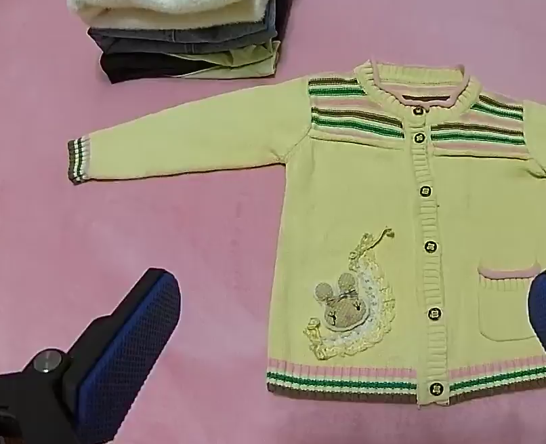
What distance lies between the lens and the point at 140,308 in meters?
0.103

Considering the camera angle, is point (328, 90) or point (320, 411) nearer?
point (320, 411)

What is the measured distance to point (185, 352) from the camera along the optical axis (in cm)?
41.0

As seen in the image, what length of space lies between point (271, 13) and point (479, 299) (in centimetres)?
42.2

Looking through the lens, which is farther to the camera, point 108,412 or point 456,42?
point 456,42

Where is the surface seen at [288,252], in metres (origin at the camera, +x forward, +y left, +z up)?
(0.430, -0.015, -0.031)

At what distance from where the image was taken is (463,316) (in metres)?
0.378

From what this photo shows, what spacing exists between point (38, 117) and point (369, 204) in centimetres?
50.4

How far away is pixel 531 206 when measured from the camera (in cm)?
41.0

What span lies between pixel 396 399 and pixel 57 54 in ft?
2.293

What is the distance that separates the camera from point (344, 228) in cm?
43.4

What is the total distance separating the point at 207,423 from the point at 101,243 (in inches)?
9.21

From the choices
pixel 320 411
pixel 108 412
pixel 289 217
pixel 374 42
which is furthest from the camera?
pixel 374 42

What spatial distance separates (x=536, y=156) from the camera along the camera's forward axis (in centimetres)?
42.4

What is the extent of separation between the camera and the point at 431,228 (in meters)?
0.421

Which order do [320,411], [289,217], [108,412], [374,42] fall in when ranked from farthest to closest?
[374,42] > [289,217] > [320,411] > [108,412]

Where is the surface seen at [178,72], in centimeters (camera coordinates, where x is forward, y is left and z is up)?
(55.0, 13.8, 20.2)

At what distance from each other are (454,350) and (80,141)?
51.8cm

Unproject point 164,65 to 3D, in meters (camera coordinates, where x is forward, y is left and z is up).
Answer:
(0.542, 0.159, 0.210)

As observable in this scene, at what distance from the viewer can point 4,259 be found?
0.478 metres

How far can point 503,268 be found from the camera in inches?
15.37

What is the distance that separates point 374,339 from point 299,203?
16.5 cm
